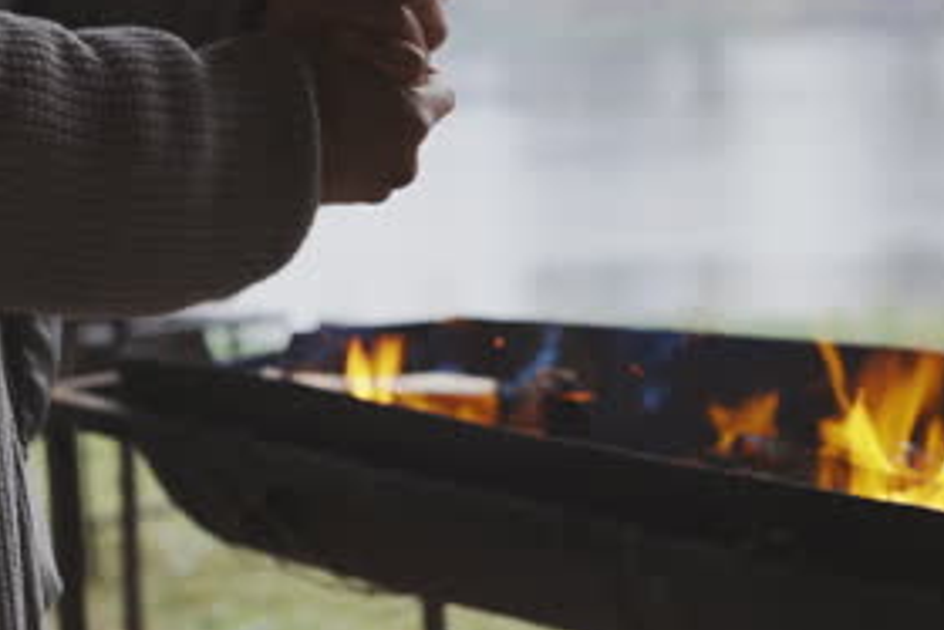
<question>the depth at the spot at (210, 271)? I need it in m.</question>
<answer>1.2</answer>
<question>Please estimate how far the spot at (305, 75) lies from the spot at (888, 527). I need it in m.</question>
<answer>0.6</answer>
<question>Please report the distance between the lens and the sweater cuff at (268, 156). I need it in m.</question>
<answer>1.2</answer>
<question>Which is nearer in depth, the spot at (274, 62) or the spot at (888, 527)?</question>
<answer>spot at (274, 62)</answer>
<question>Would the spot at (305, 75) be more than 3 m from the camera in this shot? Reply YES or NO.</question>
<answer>NO</answer>
